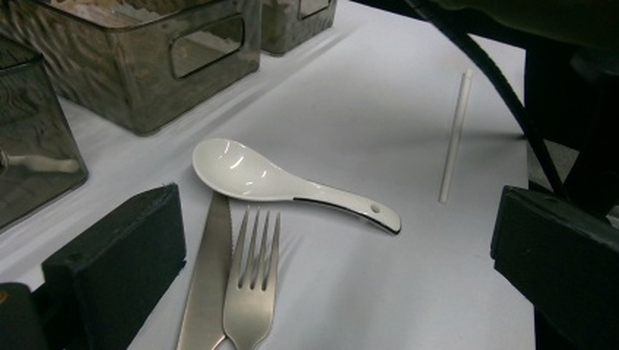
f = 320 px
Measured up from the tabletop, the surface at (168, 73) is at 4.0 centimetres.
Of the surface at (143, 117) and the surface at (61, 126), the surface at (61, 126) is higher.
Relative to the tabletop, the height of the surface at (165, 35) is 6.6 centimetres.
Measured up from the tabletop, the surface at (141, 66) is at 5.2 centimetres.
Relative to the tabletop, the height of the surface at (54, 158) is 2.5 centimetres.
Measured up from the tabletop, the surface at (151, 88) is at 3.5 centimetres.
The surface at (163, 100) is 2.2 centimetres above the tabletop.
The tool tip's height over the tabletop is 7.3 centimetres.
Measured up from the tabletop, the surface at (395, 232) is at 0.0 centimetres.
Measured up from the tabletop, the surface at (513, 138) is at 0.0 centimetres.
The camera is 15.6 centimetres above the tabletop.
